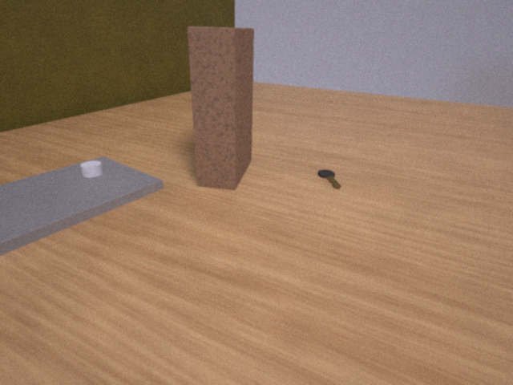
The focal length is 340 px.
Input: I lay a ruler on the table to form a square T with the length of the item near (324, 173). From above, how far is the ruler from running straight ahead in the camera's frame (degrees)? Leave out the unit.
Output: 82
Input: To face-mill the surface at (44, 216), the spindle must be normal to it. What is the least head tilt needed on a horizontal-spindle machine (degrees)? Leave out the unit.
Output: 90
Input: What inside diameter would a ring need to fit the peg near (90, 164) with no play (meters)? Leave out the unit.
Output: 0.020
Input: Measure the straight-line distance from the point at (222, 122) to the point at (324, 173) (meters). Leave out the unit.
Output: 0.136
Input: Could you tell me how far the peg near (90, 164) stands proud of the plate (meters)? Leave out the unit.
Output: 0.011
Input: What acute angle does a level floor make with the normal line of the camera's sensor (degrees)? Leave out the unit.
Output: 26
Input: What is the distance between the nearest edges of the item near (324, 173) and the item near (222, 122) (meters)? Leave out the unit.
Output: 0.083
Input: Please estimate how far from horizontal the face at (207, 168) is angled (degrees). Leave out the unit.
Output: 90
